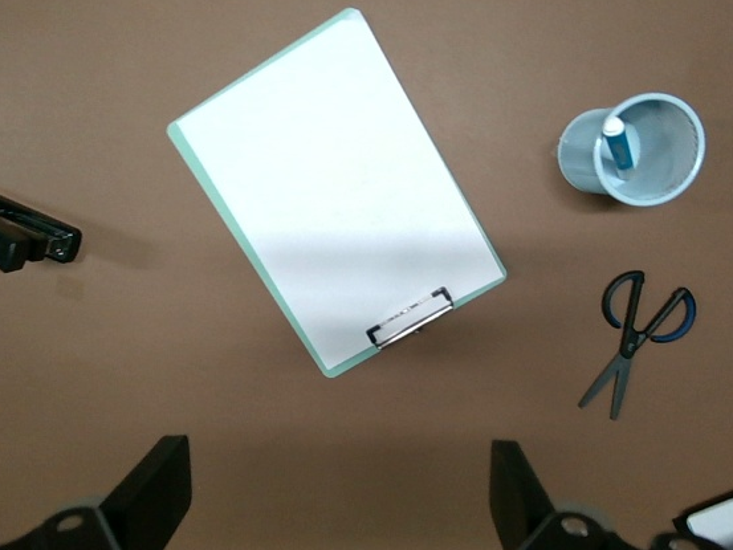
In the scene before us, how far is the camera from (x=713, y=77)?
1.580 ft

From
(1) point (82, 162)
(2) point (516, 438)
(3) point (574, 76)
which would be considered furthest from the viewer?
(2) point (516, 438)

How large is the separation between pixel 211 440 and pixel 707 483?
0.554 meters

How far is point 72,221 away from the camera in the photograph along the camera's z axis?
536mm

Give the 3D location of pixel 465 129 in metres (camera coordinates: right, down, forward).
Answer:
(0.098, -0.144, 0.502)

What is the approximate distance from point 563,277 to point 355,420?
0.270 meters

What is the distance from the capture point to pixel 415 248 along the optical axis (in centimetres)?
52.4

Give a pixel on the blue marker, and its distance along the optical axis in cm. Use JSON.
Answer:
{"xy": [618, 145], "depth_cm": 41.1}

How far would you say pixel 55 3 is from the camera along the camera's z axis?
0.495m

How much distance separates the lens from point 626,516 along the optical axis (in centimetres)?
57.2

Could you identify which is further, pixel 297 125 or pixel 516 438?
pixel 516 438

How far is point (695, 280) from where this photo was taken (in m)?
0.520

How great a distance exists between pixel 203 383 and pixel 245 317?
90mm

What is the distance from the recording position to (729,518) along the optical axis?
0.546 meters

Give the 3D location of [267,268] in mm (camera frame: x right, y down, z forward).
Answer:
(-103, -7, 536)

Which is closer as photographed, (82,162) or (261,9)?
(261,9)

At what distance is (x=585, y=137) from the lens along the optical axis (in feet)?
1.447

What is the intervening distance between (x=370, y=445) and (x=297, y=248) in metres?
0.233

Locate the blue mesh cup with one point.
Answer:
[579,165]
